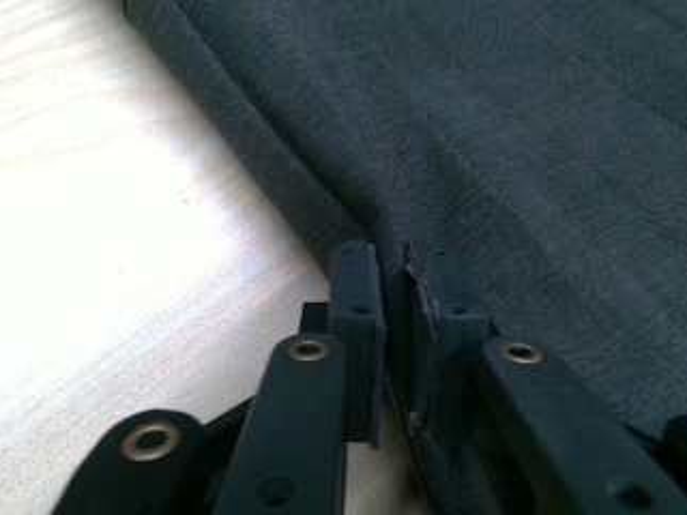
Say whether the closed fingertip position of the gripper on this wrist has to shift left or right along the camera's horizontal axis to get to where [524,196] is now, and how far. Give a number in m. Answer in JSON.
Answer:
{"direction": "right", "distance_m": 0.042}

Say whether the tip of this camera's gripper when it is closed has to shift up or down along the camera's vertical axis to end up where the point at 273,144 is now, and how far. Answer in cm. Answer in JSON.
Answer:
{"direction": "up", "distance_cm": 3.7}

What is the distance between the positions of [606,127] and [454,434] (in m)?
0.137

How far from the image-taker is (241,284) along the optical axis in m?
0.126

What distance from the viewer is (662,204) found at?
0.487 feet

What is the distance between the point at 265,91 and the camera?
5.20 inches

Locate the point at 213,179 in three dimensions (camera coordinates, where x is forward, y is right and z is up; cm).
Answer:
(13.8, -3.8, 2.3)

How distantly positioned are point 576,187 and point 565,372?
0.320 feet

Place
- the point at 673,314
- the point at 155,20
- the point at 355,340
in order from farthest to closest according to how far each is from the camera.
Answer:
the point at 155,20 → the point at 673,314 → the point at 355,340

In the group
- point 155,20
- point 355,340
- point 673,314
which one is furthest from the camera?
point 155,20

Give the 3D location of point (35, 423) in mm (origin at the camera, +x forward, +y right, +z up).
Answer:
(105, -69, -37)

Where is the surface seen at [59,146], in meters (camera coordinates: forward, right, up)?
(0.135, -0.082, 0.032)

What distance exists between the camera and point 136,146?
0.455 ft

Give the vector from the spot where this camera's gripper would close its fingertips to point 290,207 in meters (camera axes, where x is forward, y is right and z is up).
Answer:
(0.007, -0.025, 0.020)

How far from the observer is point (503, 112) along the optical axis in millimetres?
160

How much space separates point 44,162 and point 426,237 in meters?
0.109

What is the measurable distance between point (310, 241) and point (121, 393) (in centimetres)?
5.7

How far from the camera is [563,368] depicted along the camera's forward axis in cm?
6.7

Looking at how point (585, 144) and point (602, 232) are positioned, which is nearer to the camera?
point (602, 232)

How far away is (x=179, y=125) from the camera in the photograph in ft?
0.473

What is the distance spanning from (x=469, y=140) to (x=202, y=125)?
0.083 m

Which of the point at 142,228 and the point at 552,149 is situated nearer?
the point at 142,228

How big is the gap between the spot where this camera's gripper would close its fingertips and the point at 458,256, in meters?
0.021

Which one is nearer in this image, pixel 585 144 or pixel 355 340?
pixel 355 340

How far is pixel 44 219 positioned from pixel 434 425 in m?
0.113

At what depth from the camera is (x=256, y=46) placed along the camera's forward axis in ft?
0.455

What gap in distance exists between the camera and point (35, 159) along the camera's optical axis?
0.132 meters
